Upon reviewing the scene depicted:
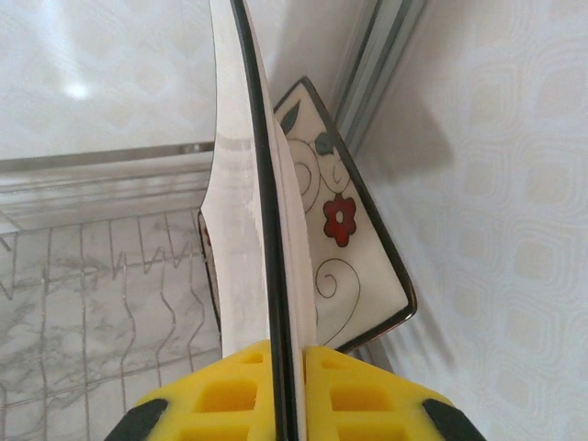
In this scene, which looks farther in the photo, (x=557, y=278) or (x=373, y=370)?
(x=557, y=278)

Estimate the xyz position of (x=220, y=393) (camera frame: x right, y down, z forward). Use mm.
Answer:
(-14, 33, 70)

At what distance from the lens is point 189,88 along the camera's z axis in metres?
0.315

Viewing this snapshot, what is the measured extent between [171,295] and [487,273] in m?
0.311

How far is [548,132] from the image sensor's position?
205 millimetres

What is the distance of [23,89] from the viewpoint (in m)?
0.269

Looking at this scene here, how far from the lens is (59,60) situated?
259mm

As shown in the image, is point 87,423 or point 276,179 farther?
point 87,423

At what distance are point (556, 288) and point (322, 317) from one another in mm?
148

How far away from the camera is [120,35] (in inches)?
10.09

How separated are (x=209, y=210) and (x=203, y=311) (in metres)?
0.158

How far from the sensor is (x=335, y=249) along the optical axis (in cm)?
26.4

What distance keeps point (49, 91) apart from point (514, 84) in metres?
0.330

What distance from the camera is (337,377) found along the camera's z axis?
72 millimetres

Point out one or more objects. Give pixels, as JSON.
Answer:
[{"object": "square plate", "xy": [262, 184]}]

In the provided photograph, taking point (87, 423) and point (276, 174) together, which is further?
point (87, 423)

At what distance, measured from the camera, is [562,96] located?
0.195 m

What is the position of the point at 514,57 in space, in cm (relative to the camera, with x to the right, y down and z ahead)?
(13.4, -10.1, 21.7)
